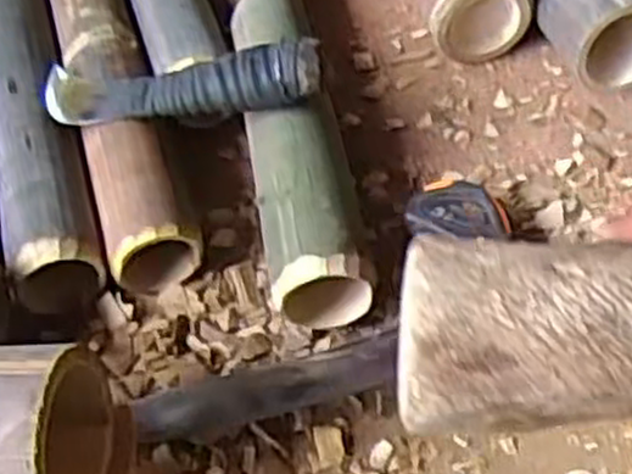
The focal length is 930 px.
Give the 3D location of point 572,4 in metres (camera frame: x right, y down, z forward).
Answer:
(0.184, -0.166, 0.650)

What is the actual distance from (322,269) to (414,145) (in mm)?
174

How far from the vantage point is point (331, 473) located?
52.9cm

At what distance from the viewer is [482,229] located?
58.5 cm

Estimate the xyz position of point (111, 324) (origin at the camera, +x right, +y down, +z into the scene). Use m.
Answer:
(-0.126, 0.054, 0.586)

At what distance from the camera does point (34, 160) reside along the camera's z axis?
24.05 inches

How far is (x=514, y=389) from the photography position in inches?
12.17

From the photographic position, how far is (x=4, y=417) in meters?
0.393

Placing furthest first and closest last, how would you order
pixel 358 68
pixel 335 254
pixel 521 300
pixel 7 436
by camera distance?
pixel 358 68
pixel 335 254
pixel 7 436
pixel 521 300

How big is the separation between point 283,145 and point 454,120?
153mm

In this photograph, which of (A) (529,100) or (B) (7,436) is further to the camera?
(A) (529,100)

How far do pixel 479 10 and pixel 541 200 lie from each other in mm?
153

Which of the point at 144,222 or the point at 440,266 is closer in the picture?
the point at 440,266

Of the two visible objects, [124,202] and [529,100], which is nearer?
[124,202]

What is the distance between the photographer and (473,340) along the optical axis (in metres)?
0.305

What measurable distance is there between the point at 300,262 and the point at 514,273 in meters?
0.235

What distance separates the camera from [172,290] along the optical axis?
59.3cm

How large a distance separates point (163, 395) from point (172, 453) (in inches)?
1.38

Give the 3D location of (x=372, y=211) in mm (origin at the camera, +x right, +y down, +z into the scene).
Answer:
(39, -18, 638)

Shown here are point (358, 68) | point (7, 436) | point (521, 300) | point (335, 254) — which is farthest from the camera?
point (358, 68)

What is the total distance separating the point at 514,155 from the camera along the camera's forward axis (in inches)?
25.70

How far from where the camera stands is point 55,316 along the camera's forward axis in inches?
23.16

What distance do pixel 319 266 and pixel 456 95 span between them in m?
0.231
